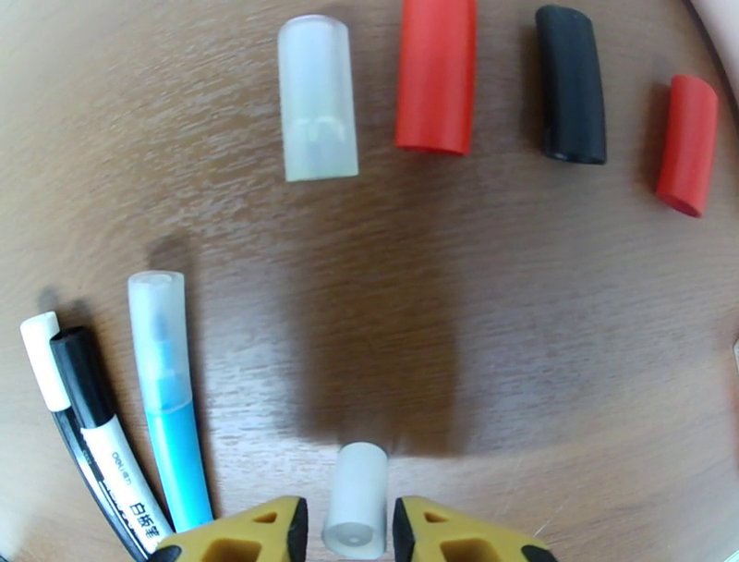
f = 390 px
- the spot at 139,158 z distance from camera (centimetres): 9
- the spot at 397,183 distance from the spot at 476,368 (centimetres): 5
- the spot at 397,183 distance to camera (centimetres): 9
- camera range to the spot at 476,368 (centimetres): 10
- estimated 3D distance, the spot at 139,158 to the spot at 575,170 (centimetres): 11
